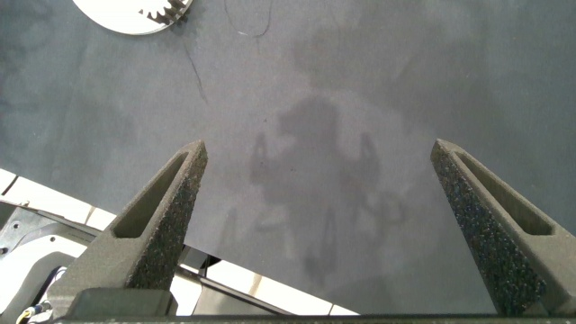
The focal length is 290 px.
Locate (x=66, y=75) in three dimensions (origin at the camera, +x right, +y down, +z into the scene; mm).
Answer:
(-235, -91, 302)

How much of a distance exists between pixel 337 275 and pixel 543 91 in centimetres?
27.6

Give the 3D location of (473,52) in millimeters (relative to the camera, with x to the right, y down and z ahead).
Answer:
(172, -104, 274)

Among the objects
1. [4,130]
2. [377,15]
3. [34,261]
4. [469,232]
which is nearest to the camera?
[469,232]

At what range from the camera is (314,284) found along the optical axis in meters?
0.33

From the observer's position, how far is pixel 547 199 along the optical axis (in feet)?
0.97

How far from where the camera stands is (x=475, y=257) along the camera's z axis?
0.09 meters

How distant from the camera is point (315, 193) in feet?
1.02

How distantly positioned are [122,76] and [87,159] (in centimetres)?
10.0

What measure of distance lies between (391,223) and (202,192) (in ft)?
0.67

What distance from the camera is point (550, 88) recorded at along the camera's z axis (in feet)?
0.91

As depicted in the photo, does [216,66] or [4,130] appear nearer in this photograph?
[216,66]

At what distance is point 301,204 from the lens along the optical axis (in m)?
0.31

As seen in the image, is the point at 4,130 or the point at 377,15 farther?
the point at 4,130

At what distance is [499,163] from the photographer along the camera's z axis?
0.957ft

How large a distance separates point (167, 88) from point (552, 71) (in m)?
0.37

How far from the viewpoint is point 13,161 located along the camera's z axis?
32.3cm

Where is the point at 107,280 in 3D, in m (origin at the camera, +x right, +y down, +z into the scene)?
(-0.041, 0.026, 0.065)

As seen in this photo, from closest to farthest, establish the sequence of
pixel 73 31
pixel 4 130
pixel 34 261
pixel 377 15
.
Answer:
1. pixel 377 15
2. pixel 73 31
3. pixel 4 130
4. pixel 34 261

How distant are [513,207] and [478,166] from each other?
0.063 feet

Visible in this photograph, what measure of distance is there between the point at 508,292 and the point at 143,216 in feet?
0.35

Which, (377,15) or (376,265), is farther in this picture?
(376,265)

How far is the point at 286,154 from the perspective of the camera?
0.997ft
